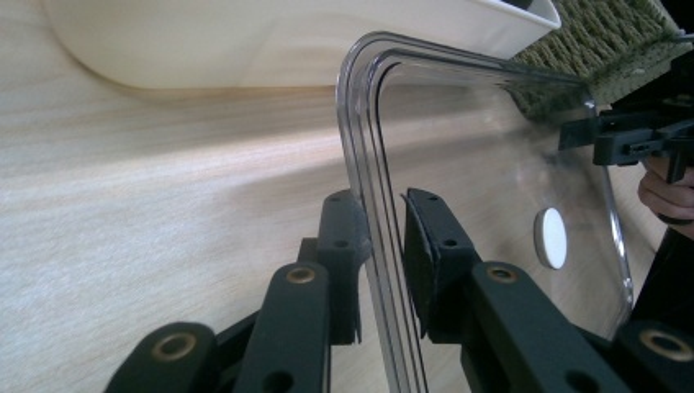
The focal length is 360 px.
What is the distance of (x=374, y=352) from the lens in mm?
129

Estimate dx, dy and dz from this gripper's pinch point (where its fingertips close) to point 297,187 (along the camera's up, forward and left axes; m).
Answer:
(0.010, 0.038, 0.032)

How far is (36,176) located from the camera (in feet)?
0.326

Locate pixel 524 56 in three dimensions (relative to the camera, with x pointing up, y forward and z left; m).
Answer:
(0.131, 0.331, -0.168)

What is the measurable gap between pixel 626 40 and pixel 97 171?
0.361m

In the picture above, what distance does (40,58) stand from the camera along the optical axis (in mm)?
114

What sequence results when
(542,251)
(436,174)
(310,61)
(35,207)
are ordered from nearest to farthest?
(35,207), (310,61), (436,174), (542,251)

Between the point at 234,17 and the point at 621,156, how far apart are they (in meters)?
0.294

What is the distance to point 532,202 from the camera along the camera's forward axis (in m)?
0.273

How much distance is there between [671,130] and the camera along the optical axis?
270 mm

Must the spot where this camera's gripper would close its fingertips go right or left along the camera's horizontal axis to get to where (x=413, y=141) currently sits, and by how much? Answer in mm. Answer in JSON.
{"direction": "right", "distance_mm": 29}

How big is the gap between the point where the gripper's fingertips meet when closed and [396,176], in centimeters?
8.2

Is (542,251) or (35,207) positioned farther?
(542,251)

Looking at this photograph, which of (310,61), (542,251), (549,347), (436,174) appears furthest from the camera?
(542,251)

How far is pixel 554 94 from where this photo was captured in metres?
0.326

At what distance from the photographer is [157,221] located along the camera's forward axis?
113 millimetres

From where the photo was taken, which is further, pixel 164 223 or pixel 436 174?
pixel 436 174

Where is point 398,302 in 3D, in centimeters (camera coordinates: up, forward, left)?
(-2.7, 9.1, -1.3)

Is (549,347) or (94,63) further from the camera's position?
(94,63)

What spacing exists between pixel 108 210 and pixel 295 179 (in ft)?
0.226

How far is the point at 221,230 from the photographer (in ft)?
0.409

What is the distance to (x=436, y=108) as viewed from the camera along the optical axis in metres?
0.241

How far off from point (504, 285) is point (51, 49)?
0.153m

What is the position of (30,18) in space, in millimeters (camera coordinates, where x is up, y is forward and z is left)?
(59, 118, 106)

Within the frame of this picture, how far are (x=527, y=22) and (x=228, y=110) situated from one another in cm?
17.9

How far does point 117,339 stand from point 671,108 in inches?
15.70

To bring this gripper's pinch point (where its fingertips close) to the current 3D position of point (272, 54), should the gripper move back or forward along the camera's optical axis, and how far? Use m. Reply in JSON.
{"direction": "forward", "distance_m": 0.027}
